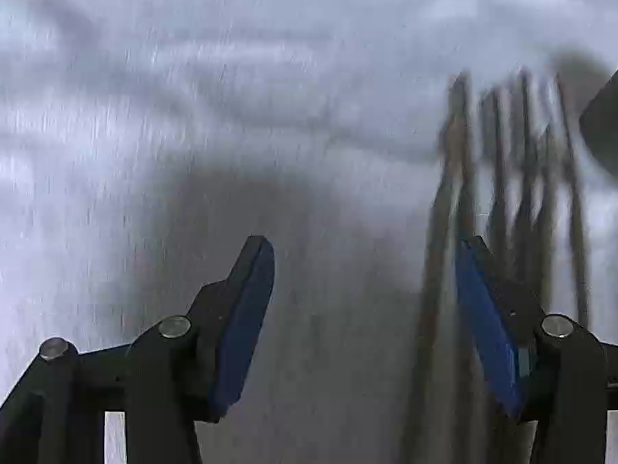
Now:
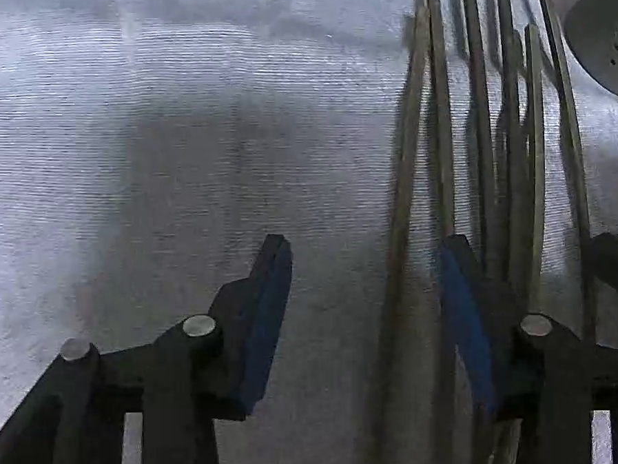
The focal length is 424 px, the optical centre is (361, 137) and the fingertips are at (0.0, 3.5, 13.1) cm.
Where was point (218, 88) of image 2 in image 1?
[272, 178]
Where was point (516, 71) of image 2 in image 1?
[534, 174]
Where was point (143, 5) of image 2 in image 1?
[208, 104]
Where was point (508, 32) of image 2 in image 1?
[529, 138]
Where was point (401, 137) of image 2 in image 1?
[433, 235]
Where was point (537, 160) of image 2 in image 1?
[548, 254]
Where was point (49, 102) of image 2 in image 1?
[129, 186]
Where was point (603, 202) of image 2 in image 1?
[605, 288]
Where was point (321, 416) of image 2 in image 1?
[354, 460]
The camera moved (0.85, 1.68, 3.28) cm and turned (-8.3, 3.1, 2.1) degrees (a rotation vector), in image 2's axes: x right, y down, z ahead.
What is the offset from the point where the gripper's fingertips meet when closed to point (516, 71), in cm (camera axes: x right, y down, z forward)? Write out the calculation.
Match in image 1: (534, 174)
Lens distortion: too large to triangulate
Estimated depth: about 20.3 cm
Right of the camera: about 7.9 cm
Down from the camera: about -3.3 cm
From the fingertips = (right, down, depth) - fingertips = (7.9, -3.3, 20.3) - (0.0, 3.5, 13.1) = (7.9, -6.8, 7.2) cm
Between the fingers? no
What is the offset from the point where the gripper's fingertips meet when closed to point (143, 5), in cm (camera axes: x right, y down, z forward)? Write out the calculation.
Match in image 1: (208, 104)
Lens distortion: too large to triangulate
Estimated depth: about 17.0 cm
Right of the camera: about -10.0 cm
Down from the camera: about -6.1 cm
From the fingertips = (right, down, depth) - fingertips = (-10.0, -6.1, 17.0) - (0.0, 3.5, 13.1) = (-10.0, -9.6, 3.9) cm
Between the fingers? no
